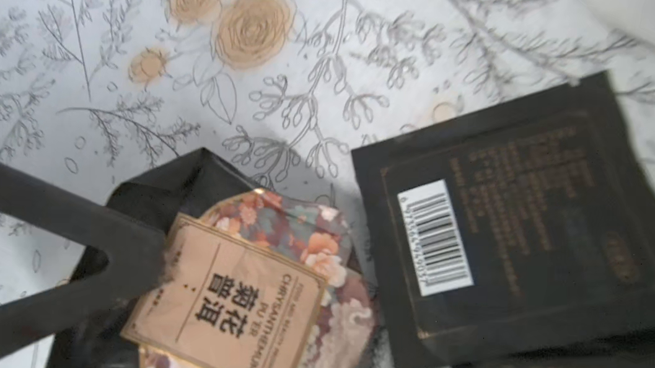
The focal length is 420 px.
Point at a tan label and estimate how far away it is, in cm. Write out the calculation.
Pixel: (228, 306)
Endpoints: (163, 279), (309, 341)
Size in pixels = √((309 − 163)² + (341 − 279)²) = 159 px
True size ≈ 4.7 cm
Depth = focal length × true size ÷ size in pixels = 420 × 4.7 ÷ 159 = 12.4 cm
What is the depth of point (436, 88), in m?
0.159
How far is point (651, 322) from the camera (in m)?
0.115
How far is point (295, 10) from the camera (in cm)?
18.8
